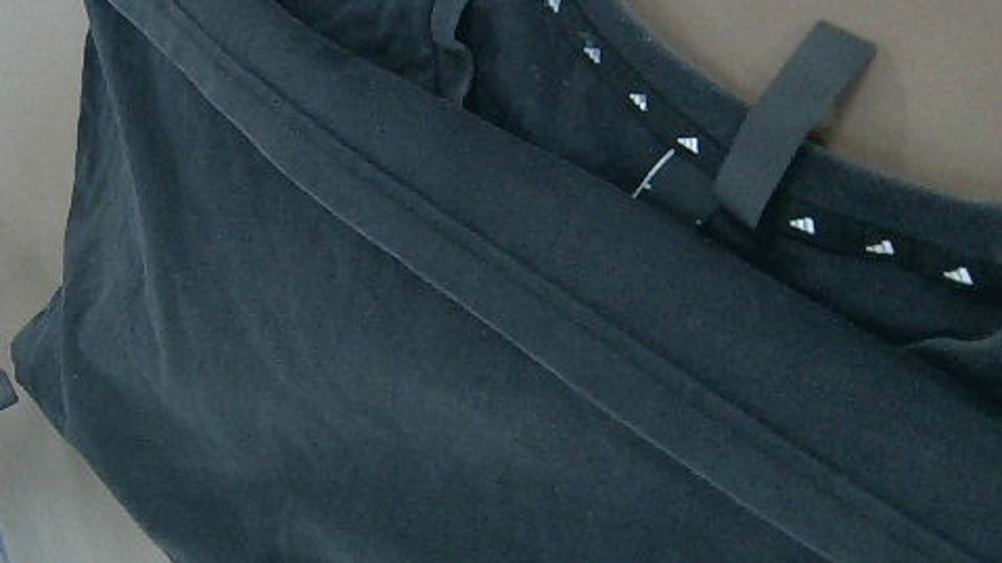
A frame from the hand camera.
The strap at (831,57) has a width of 14 millimetres.
